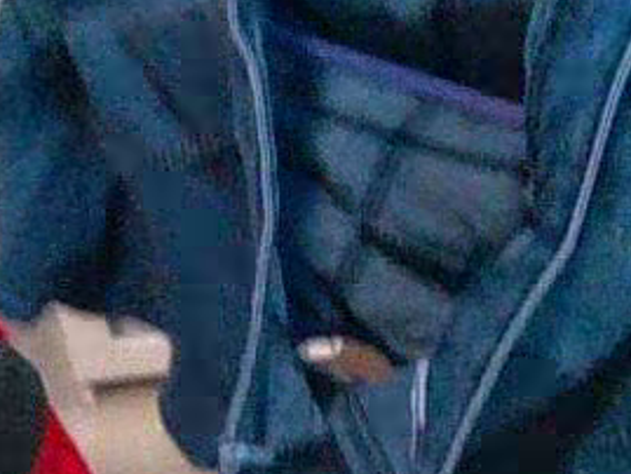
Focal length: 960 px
Of pixel column 22, row 163 and pixel column 521, row 310, the more distant from the viewpoint is pixel column 22, row 163.
Pixel column 132, row 71 and pixel column 242, row 144 differ in depth, and the closer of them is pixel column 242, row 144.
The camera is separated from pixel column 430, row 141 by 34.0 cm.
Along the camera's viewing axis, pixel column 423, row 231 is 35.4 cm out.
